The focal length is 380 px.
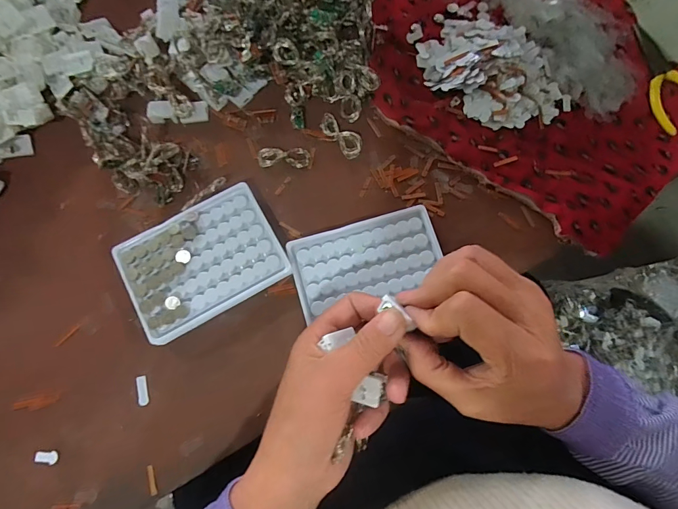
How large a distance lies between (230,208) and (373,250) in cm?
13.5

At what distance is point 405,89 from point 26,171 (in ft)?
1.237

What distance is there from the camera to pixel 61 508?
0.976ft

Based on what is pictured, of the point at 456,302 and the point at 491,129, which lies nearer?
the point at 456,302

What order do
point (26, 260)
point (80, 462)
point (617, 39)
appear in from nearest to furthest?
point (80, 462) < point (26, 260) < point (617, 39)

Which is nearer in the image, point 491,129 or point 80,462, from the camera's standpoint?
point 80,462

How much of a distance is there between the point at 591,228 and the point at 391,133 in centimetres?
20.4

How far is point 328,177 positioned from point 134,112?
0.205m

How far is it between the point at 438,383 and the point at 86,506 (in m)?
0.299

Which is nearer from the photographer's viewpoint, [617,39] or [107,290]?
[107,290]

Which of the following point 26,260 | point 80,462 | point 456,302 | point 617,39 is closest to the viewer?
point 456,302

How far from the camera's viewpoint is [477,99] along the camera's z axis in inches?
14.34

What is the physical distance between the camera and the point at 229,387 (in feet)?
1.063

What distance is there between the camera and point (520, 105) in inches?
14.39

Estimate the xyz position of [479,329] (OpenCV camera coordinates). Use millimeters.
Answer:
(73, 39, 197)

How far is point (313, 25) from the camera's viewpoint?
356 millimetres

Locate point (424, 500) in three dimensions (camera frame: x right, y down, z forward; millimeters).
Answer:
(56, 162, 248)

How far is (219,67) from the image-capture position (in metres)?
0.371

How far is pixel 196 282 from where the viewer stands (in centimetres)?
32.3

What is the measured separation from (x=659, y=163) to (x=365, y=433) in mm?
370

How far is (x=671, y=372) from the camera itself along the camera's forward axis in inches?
31.74

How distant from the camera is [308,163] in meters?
0.361

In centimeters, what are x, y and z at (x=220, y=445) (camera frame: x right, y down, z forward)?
(-9.8, 15.8, 31.2)
